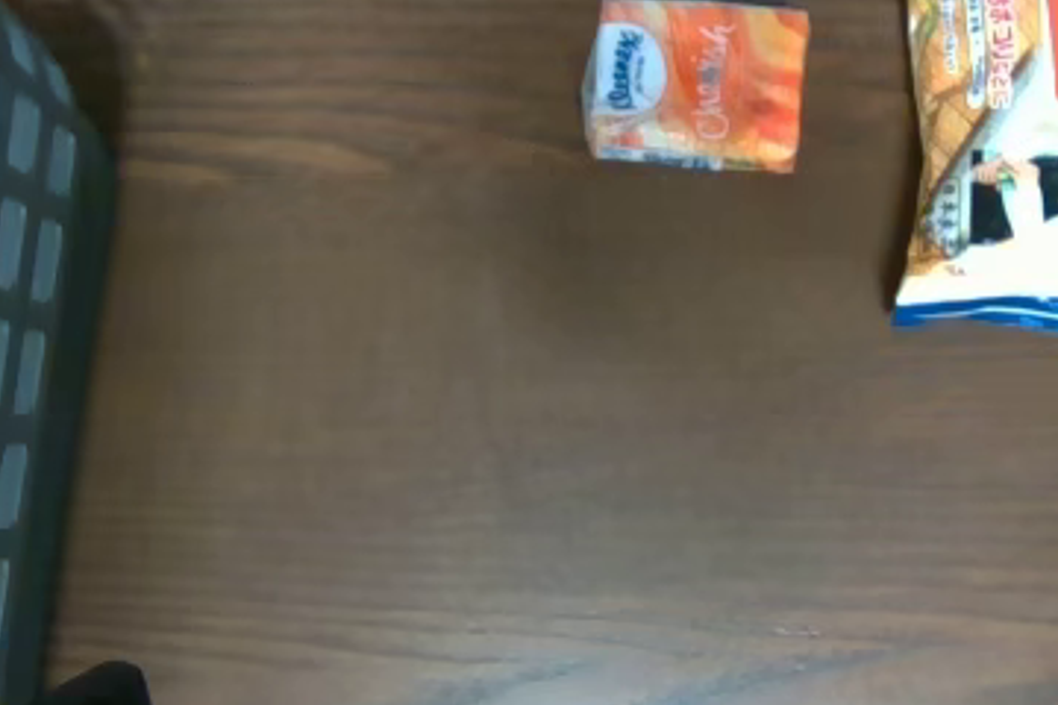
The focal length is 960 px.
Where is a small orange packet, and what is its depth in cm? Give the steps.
Location: (697, 60)
Opposite edges: (587, 77), (801, 92)
Span in pixels = sqrt((801 - 587)**2 + (92 - 77)**2) = 215 px
Actual span ~ 7.3 cm
Distance from the camera = focal length * actual span / span in pixels = 960 * 7.3 / 215 = 32.6 cm
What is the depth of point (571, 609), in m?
0.34
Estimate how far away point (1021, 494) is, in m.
0.33
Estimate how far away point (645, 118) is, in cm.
32.7
